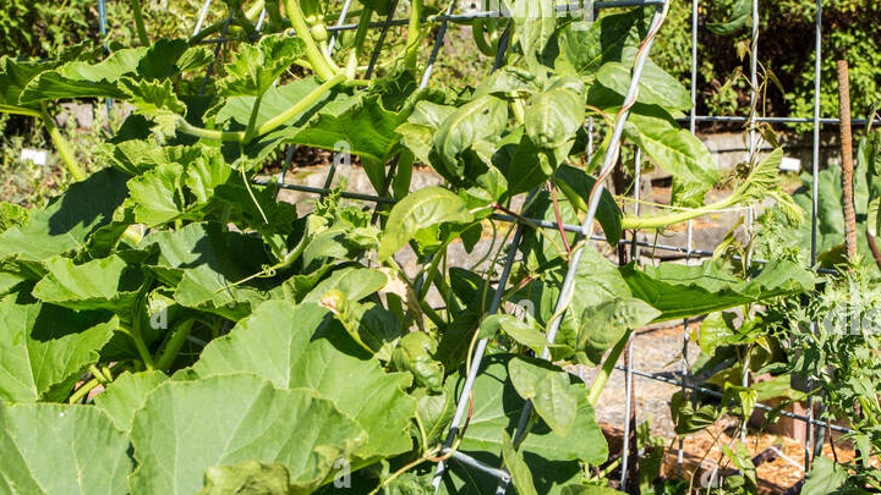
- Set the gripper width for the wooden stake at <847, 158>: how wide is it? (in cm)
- Around 2 centimetres
